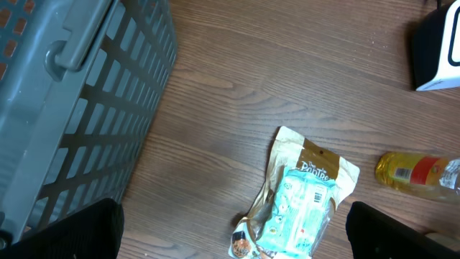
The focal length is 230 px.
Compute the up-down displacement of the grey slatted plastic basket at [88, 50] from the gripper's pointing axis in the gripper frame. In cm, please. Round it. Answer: Up: 5 centimeters
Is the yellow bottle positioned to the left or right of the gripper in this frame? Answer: Right
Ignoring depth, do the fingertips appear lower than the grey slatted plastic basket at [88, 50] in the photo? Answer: Yes
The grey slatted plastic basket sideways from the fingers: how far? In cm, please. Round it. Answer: Left: 8 centimeters
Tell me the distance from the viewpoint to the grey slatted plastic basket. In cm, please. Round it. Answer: 14 centimeters
